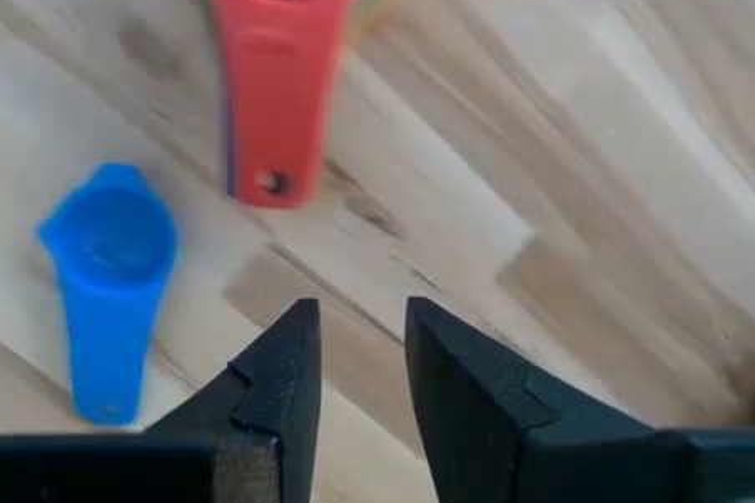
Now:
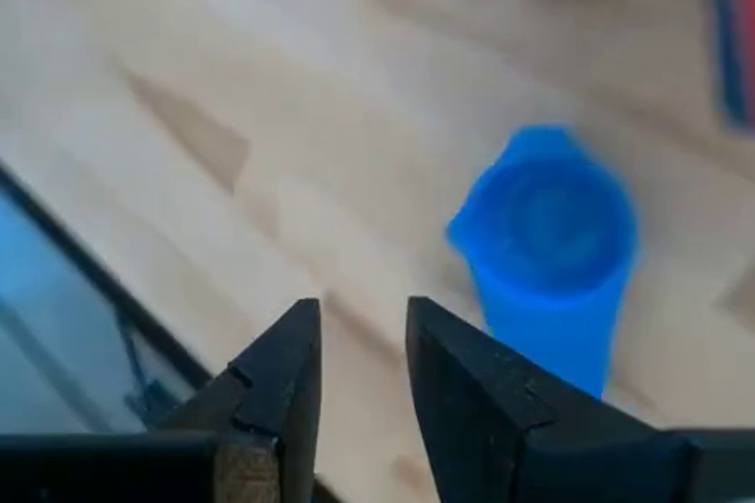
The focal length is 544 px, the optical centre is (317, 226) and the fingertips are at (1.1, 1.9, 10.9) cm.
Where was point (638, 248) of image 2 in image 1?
[176, 256]
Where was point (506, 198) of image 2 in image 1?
[89, 212]
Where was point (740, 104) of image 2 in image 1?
[232, 189]
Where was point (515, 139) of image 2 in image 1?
[100, 170]
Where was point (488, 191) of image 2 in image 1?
[75, 205]
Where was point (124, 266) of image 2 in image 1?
out of view
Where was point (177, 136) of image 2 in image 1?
out of view
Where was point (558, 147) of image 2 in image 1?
[131, 182]
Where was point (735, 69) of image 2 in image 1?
[232, 169]
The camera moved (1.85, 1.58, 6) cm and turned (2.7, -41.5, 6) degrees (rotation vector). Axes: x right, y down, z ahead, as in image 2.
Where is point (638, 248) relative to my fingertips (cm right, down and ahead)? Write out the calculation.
In image 1: (176, 256)
Lens distortion: small, but the point shifts too little to triangulate reliably
Estimated depth ≈ 18.1 cm
Right of the camera = (x − centre x) × depth / focal length = (638 − 317) × 18.1 / 544 = 10.7 cm
Down from the camera = (y − centre y) × depth / focal length = (248 − 226) × 18.1 / 544 = 0.7 cm
From the fingertips = (right, down, depth) − fingertips = (10.7, 0.7, 18.1) − (1.1, 1.9, 10.9) = (9.6, -1.2, 7.2) cm
Between the fingers? no
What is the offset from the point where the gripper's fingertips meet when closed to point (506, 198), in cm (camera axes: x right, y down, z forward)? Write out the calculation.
In image 1: (89, 212)
Lens distortion: small
With the camera's turn undone = (89, 212) rotated by (-2.7, 41.5, -6) degrees = (502, 241)
Shift in y = 241 − 198 = 43 px
Pixels from centre = 241 − 226 = 15 px
Depth = (focal length × move down − pixels from centre × move ahead) / shift = (544 × 1.58 − 15 × 6) / 43 = (859.52 − 90) / 43 = 769.52 / 43 = 17.9 cm
Right of the camera = (x − centre x) × depth / focal length = (506 − 317) × 17.9 / 544 = 6.2 cm
Down from the camera = (y − centre y) × depth / focal length = (198 − 226) × 17.9 / 544 = -0.9 cm
From the fingertips = (right, down, depth) − fingertips = (6.2, -0.9, 17.9) − (1.1, 1.9, 10.9) = (5.1, -2.8, 7.0) cm
Between the fingers? no
